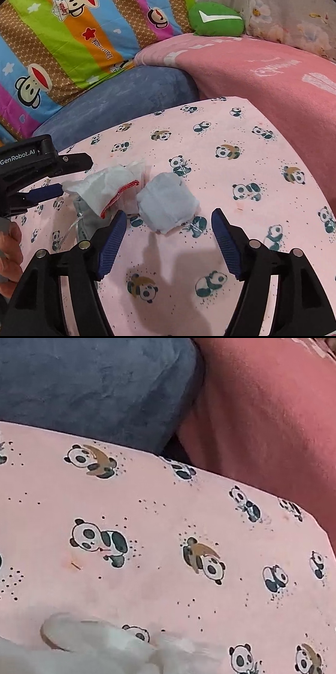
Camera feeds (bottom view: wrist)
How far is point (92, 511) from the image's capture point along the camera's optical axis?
21.7 centimetres

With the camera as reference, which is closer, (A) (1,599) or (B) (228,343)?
(A) (1,599)

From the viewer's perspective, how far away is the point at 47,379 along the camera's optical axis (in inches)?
14.98

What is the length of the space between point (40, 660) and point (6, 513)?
0.101m

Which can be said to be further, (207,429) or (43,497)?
(207,429)

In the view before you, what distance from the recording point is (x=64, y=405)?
429 mm

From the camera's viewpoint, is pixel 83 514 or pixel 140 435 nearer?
pixel 83 514

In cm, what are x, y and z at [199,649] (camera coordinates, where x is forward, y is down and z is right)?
(19.9, 8.0, 1.9)

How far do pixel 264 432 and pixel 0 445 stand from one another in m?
0.347

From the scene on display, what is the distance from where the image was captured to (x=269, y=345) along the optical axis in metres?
0.525

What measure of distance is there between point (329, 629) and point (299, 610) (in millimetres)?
42

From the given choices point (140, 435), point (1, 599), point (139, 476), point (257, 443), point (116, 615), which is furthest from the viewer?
point (140, 435)

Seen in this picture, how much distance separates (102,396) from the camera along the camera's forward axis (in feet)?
1.520

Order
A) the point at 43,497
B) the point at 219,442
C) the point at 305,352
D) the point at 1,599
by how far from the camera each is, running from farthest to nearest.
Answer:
the point at 305,352
the point at 219,442
the point at 43,497
the point at 1,599

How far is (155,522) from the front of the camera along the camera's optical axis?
0.239 meters

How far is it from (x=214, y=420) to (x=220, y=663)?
0.403m

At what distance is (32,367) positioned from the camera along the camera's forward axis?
35.7cm

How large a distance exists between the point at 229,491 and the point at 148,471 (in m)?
0.079

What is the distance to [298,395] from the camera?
45.6cm

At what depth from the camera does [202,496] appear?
285mm

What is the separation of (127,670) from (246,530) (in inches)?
7.39

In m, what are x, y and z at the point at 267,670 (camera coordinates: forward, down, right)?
(0.219, 0.103, 0.068)

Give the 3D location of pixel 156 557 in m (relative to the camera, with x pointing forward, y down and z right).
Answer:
(0.222, 0.031, -0.007)
